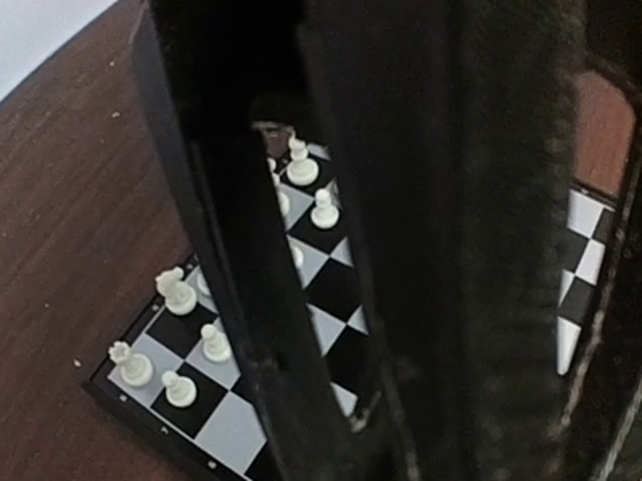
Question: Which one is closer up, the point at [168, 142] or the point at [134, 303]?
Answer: the point at [168, 142]

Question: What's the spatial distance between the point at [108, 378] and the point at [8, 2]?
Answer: 0.435 m

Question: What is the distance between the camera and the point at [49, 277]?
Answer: 0.343 m

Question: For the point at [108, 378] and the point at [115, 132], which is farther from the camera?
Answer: the point at [115, 132]

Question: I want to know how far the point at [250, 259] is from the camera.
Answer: 0.071 m

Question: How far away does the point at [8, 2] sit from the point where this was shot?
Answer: 0.474 m

